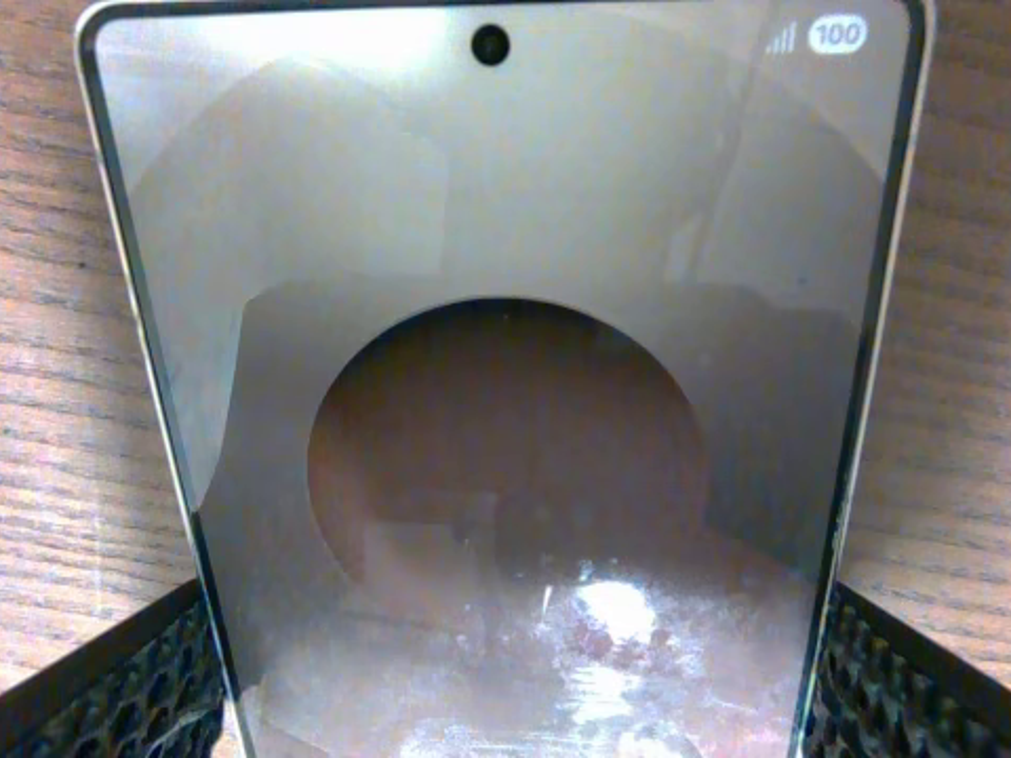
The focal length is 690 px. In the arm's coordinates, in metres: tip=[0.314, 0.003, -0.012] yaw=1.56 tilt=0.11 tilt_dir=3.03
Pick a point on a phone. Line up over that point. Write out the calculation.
Phone: at (508, 222)
Spot straight below the gripper: (510, 621)
Offset right in the image ≈ -0.001 m
Offset up in the image ≈ 0.055 m
Image right, in the arm's axes = (cos(yaw), sin(yaw)) = (cos(1.56), sin(1.56)) = (0.011, 1.000)
Image up, in the arm's axes = (-sin(yaw), cos(yaw)) = (-1.000, 0.011)
Move = offset right · image right + offset up · image up = -0.001 · (0.011, 1.000) + 0.055 · (-1.000, 0.011) = (-0.055, 0.000) m
Goal = tip + move = (0.314, 0.003) + (-0.055, 0.000) = (0.259, 0.003) m
Length of the move = √((-0.055)² + 0.000²) = 0.055 m
Lined up before moving (within 0.02 m)? 0.055 ≥ 0.02, so no
